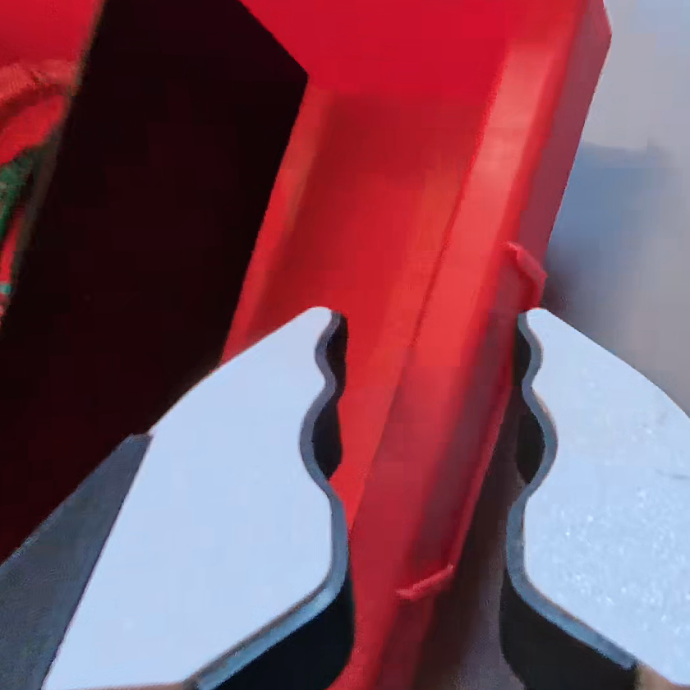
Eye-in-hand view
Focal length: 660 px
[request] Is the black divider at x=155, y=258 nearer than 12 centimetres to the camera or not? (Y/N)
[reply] N.
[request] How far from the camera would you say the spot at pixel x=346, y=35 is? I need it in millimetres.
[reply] 193 millimetres.
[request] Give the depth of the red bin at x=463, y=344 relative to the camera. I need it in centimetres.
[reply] 13.9 centimetres.
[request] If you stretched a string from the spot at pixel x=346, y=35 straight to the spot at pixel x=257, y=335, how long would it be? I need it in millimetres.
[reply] 97 millimetres.
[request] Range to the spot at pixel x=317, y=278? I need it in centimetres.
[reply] 22.0 centimetres.
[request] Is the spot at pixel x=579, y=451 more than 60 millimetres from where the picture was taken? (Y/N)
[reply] Y.
